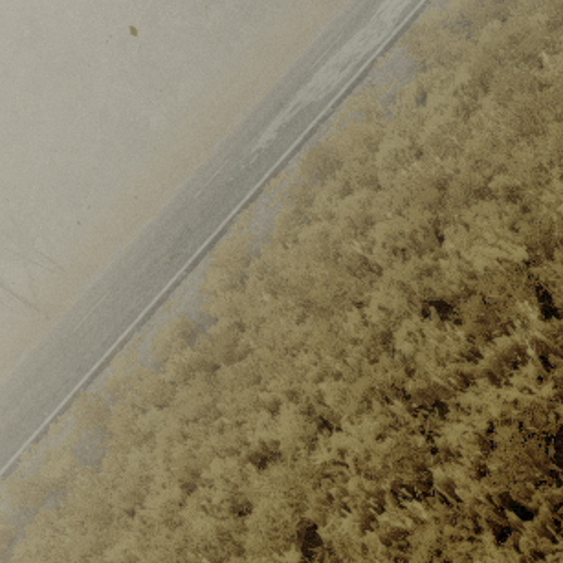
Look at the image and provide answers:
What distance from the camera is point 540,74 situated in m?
7.82

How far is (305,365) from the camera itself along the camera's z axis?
22.9ft

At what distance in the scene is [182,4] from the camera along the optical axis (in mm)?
32146

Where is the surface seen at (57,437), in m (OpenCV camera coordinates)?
(-4.57, 3.16, 11.87)

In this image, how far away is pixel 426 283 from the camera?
629cm

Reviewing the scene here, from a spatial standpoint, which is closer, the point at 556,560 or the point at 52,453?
the point at 556,560

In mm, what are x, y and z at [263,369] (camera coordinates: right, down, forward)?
(-241, 1080, 7263)

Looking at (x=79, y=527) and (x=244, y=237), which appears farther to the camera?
(x=244, y=237)

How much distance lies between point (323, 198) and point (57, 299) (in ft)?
50.5

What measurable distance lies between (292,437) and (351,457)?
1.09 metres

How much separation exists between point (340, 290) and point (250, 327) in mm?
2225

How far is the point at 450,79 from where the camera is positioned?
29.2ft

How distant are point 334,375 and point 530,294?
7.65ft

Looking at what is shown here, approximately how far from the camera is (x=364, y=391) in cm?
557

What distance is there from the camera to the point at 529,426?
426 cm

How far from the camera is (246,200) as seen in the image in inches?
516

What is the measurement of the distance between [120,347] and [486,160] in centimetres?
863

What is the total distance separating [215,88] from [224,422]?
2554 cm

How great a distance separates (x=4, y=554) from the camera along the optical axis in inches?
387

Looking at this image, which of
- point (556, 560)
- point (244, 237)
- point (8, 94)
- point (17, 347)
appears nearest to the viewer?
point (556, 560)

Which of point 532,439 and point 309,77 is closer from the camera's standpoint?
point 532,439

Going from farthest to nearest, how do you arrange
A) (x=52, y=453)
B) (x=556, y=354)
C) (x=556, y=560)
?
(x=52, y=453)
(x=556, y=354)
(x=556, y=560)

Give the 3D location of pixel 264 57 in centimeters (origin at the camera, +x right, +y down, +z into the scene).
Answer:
(-76, -971, 2521)
